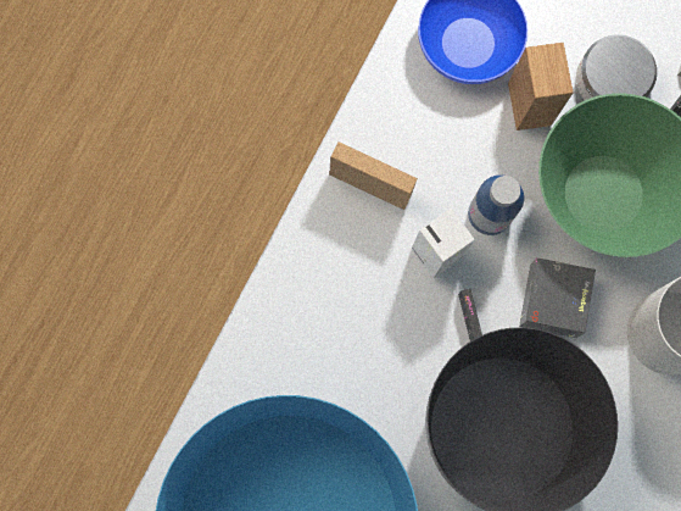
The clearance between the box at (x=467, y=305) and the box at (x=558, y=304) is 4.6 cm.
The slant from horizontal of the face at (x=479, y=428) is 0°.
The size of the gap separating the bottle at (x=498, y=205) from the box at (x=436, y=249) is 3.0 cm.
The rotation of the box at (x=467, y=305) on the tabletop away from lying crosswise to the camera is 77°.
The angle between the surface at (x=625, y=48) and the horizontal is 0°.
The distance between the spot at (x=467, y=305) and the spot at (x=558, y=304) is 9.7 cm.
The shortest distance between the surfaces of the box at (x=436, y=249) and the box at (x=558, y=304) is 7.5 cm.
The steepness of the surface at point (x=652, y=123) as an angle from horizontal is 63°.
